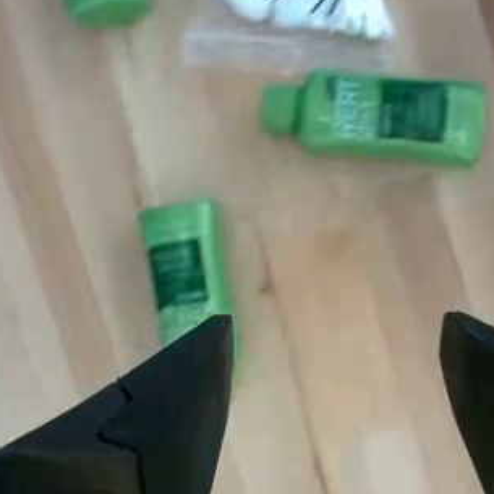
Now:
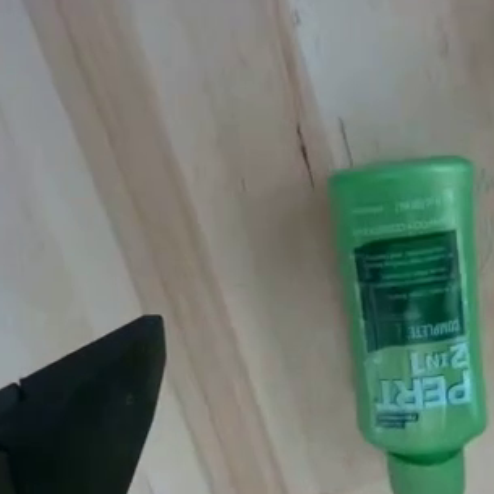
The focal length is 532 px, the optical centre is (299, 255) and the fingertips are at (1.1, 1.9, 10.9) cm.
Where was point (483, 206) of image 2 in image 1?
[243, 230]
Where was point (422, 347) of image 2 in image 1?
[185, 306]
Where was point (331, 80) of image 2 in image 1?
[154, 160]
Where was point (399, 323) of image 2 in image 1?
[171, 292]
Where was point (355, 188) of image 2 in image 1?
[149, 217]
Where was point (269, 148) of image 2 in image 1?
[119, 198]
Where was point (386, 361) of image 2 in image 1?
[167, 315]
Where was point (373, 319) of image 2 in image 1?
[159, 290]
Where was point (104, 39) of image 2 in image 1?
[28, 139]
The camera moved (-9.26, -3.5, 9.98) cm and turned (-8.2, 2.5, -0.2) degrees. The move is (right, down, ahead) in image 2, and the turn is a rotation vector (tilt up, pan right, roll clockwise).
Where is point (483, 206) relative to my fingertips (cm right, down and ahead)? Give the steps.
Match in image 1: (243, 230)
Lens distortion: small
Without the rotation = (243, 230) rotated by (8.2, -2.5, 0.2) degrees = (218, 152)
Parallax in x = 218 - 483 = -265 px
Pixels from centre = 218 - 299 = -81 px
Depth = (focal length × move right - pixels from centre × move ahead) / parallax = (532 × (-9.26) - (-81) × 9.98) / (-265) = (-4926.32 - (-808.38)) / (-265) = -4117.94 / (-265) = 15.5 cm
Right of the camera = (x - centre x) × depth / focal length = (483 - 299) × 15.5 / 532 = 5.4 cm
Down from the camera = (y - centre y) × depth / focal length = (206 - 255) × 15.5 / 532 = -1.4 cm
Offset = (right, down, depth) - fingertips = (5.4, -1.4, 15.5) - (1.1, 1.9, 10.9) = (4.3, -3.3, 4.6) cm
Would closing now pinch that exact spot? no
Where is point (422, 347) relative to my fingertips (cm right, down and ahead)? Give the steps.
Match in image 1: (185, 306)
Lens distortion: small
Without the rotation = (185, 306) rotated by (8.2, -2.5, 0.2) degrees = (161, 229)
Parallax in x = 161 - 422 = -261 px
Pixels from centre = 161 - 299 = -138 px
Depth = (focal length × move right - pixels from centre × move ahead) / parallax = (532 × (-9.26) - (-138) × 9.98) / (-261) = (-4926.32 - (-1377.24)) / (-261) = -3549.08 / (-261) = 13.6 cm
Right of the camera = (x - centre x) × depth / focal length = (422 - 299) × 13.6 / 532 = 3.1 cm
Down from the camera = (y - centre y) × depth / focal length = (347 - 255) × 13.6 / 532 = 2.4 cm
Offset = (right, down, depth) - fingertips = (3.1, 2.4, 13.6) - (1.1, 1.9, 10.9) = (2.0, 0.5, 2.7) cm
Would closing now pinch that exact spot? no
